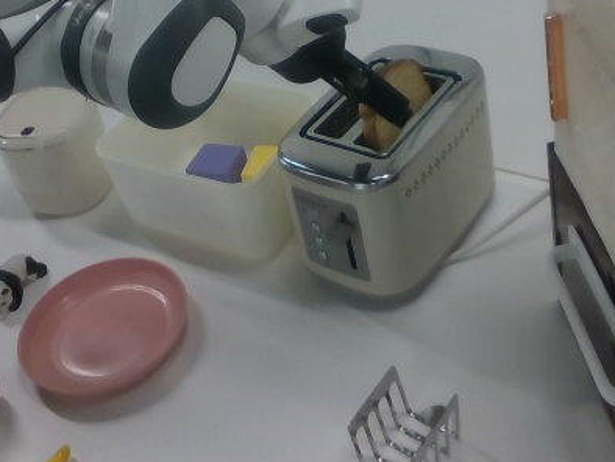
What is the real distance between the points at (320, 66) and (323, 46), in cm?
2.0
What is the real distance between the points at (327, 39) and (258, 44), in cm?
7.3
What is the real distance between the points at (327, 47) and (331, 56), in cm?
1.1
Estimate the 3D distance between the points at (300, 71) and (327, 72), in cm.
2.5
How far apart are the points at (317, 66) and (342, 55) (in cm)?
2.7
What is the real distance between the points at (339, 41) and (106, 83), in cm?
22.3
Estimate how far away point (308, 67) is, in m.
0.820
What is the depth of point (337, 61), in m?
0.831
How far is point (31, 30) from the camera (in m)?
0.747
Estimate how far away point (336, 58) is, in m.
0.829
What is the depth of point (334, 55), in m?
0.827
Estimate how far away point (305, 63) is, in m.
0.816
